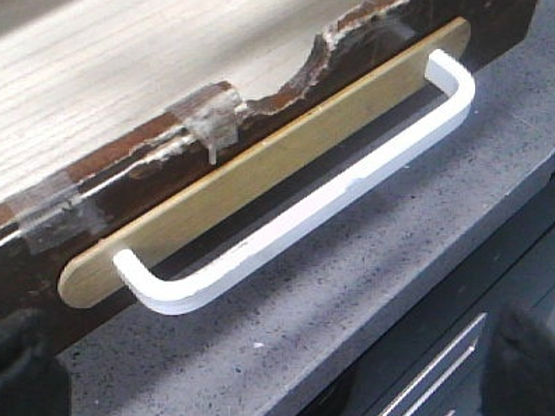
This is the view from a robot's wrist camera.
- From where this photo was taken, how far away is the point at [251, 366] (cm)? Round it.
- approx. 37 cm
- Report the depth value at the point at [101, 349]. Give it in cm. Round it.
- approx. 39 cm
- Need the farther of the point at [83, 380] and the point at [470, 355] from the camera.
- the point at [470, 355]
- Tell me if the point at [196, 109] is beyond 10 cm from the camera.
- yes
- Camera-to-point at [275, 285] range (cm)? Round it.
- approx. 40 cm
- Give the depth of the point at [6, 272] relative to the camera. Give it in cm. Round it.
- approx. 21 cm
